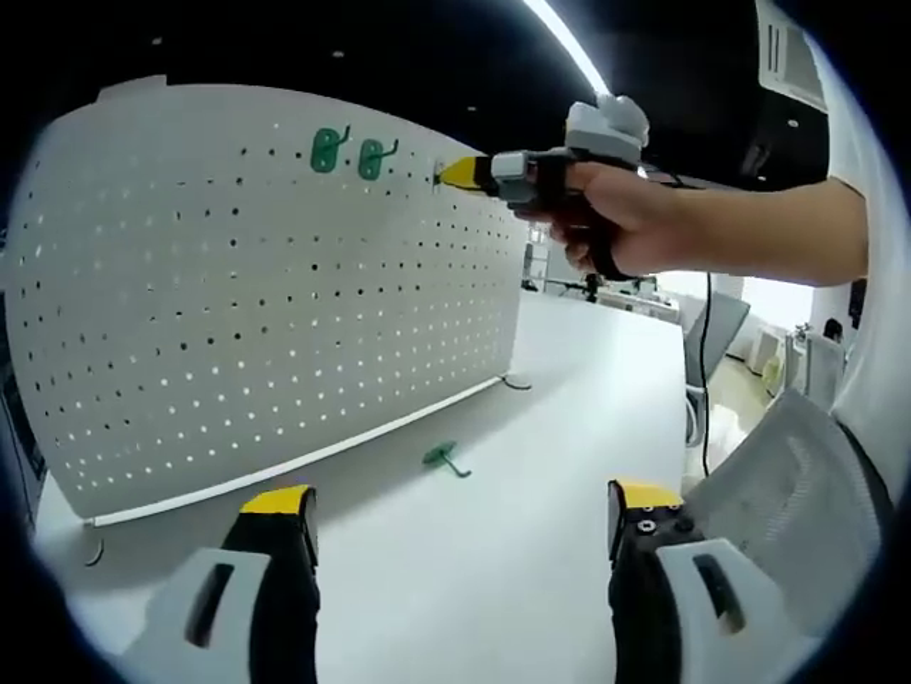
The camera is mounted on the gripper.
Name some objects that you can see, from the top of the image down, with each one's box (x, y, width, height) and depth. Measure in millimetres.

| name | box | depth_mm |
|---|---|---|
| green plastic hook | [310, 125, 40, 49] | 206 |
| green plastic hook | [359, 140, 40, 41] | 245 |
| green plastic hook | [423, 440, 50, 39] | 325 |

